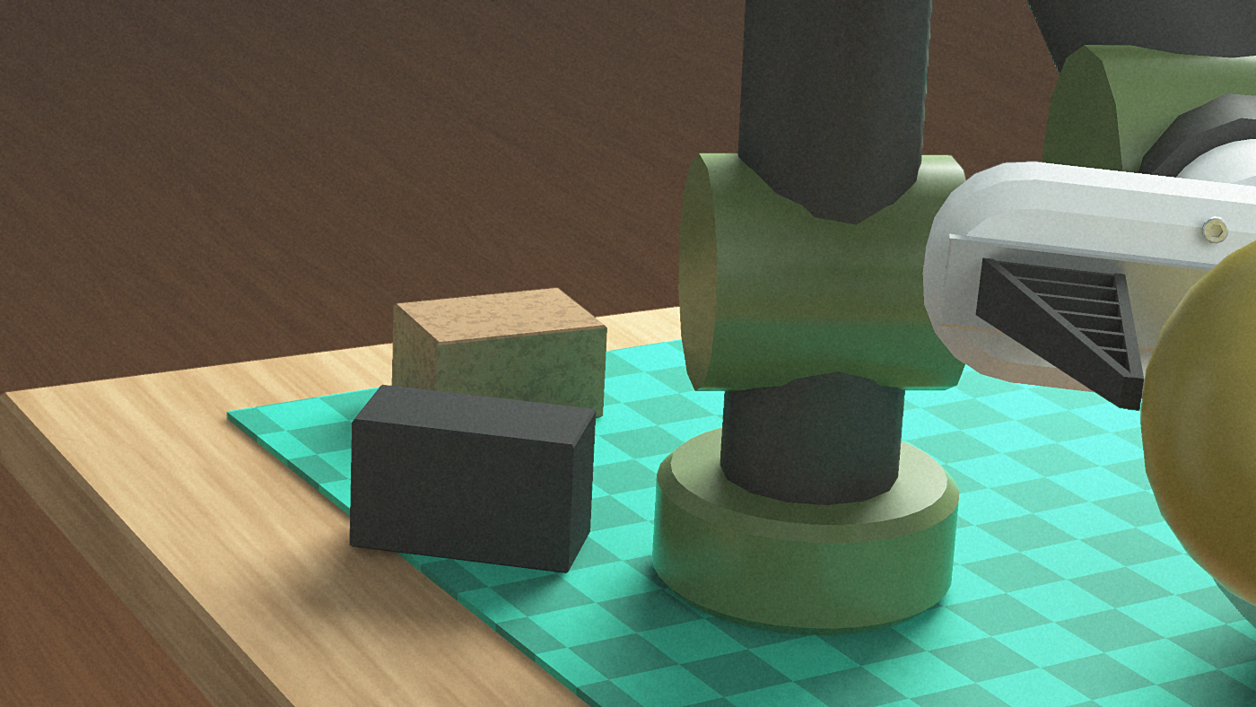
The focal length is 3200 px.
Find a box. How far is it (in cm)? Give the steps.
Location: (472, 478)
Endpoints: (350, 464), (591, 492)
Size in the image = √((591 − 350)² + (492 − 464)²) = 243 px
Real size ≈ 7.4 cm
Depth = focal length × real size ÷ size in the image = 3200 × 7.4 ÷ 243 = 97.4 cm
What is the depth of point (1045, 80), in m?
4.736
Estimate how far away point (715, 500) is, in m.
0.939
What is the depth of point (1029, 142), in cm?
441.3
